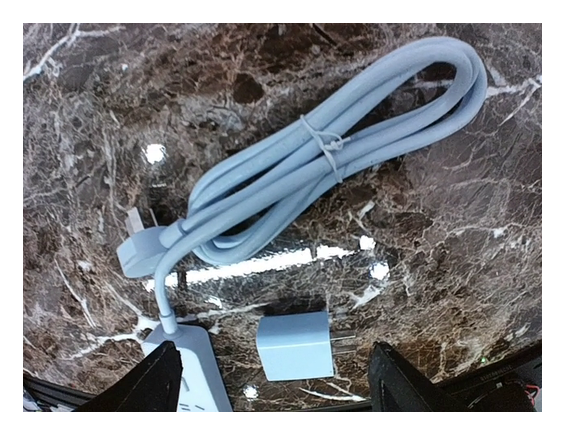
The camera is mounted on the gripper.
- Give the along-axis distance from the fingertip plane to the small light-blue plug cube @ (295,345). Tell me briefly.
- 3.6 cm forward.
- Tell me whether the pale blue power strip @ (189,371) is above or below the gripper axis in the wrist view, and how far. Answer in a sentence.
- You need 7.5 cm down.
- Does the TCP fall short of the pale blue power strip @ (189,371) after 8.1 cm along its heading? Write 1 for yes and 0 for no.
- 0
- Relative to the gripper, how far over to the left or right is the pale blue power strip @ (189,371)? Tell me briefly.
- Just about 5.8 cm left.
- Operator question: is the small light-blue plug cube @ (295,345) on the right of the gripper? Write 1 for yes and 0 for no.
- 1
